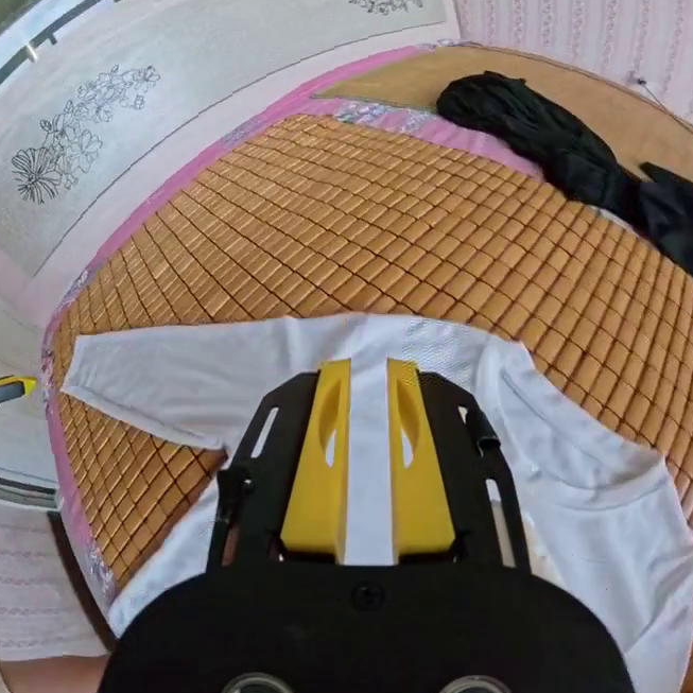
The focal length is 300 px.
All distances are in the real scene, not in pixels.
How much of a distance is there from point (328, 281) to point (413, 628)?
0.334 metres

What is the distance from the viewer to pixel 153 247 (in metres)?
0.492

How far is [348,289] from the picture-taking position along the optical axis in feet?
1.091

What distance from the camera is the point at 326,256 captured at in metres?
0.363

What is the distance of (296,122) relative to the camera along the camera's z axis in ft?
1.913

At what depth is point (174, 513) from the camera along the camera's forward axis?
10.50 inches

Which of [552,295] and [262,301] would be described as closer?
[552,295]

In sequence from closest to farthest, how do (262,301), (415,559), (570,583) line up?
(415,559), (570,583), (262,301)

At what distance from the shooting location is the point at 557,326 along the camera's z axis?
25.7 cm

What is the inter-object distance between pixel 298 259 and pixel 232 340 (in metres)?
0.130

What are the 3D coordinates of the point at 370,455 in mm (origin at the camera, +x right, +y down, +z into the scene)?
(20, 94, 246)

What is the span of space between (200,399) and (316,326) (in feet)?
0.519

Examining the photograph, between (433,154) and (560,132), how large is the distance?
0.248 metres

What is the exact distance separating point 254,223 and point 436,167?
0.967 ft

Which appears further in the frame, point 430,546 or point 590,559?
point 590,559

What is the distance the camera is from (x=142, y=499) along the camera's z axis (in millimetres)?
282

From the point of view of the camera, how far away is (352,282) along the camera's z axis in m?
0.335

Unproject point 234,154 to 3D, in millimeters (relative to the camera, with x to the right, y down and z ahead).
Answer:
(-261, -437, 577)

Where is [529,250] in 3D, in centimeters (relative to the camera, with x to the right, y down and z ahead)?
(21.4, -11.6, 30.2)

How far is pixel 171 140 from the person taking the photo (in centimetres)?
55.5

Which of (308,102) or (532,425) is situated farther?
(308,102)

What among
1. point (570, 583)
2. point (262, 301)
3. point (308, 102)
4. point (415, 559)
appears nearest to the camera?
point (415, 559)

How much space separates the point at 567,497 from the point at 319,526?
250mm
